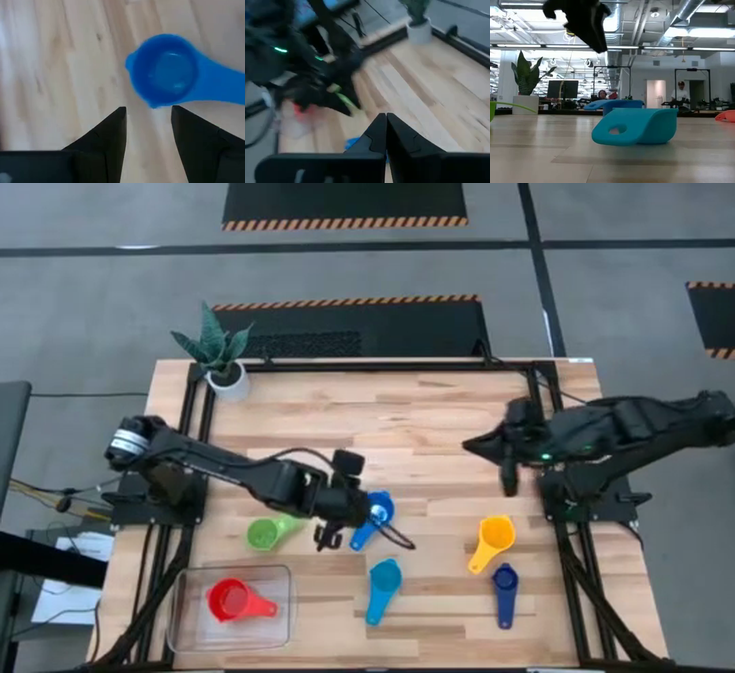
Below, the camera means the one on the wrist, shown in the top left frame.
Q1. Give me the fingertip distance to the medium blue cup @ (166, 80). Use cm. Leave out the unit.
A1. 14.0

